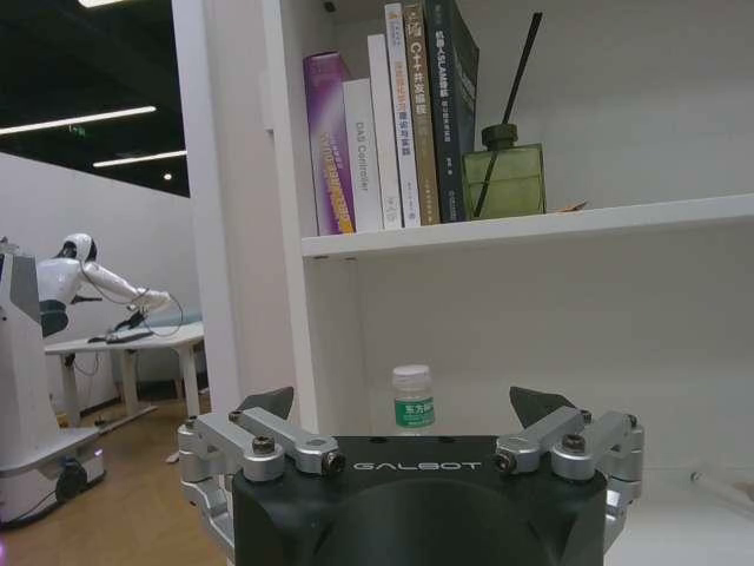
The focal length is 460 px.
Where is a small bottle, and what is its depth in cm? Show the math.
Position in the image: (412, 380)
Opposite edges: (395, 401), (432, 398)
Apparent span = √((432 − 395)² + (401 − 398)²) = 37 px
Real span ≈ 3.8 cm
Depth = focal length × real span / apparent span = 460 × 3.8 / 37 = 47.2 cm
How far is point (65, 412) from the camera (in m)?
3.393
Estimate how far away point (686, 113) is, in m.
0.607
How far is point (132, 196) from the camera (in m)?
4.645
